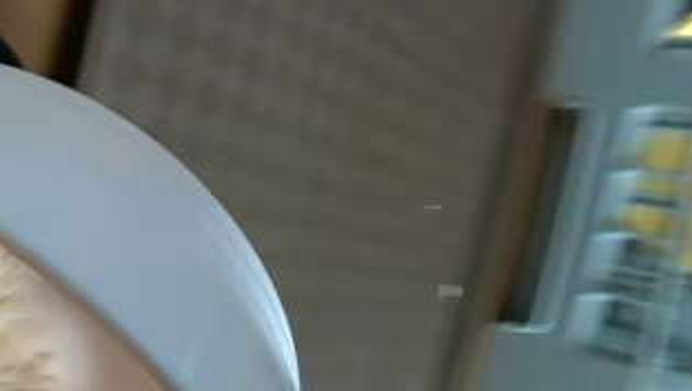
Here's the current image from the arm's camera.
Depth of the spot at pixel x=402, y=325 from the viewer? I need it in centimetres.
approximately 40.1 cm

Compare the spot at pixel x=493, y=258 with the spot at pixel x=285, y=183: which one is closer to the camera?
the spot at pixel x=285, y=183

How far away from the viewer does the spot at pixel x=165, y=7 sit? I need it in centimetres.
approximately 23.8 cm

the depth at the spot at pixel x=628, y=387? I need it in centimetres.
approximately 44.5 cm

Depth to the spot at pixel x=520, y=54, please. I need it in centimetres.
approximately 44.9 cm

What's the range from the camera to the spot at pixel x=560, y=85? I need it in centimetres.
approximately 48.7 cm

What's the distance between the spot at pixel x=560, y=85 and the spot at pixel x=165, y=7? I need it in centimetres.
approximately 31.8 cm

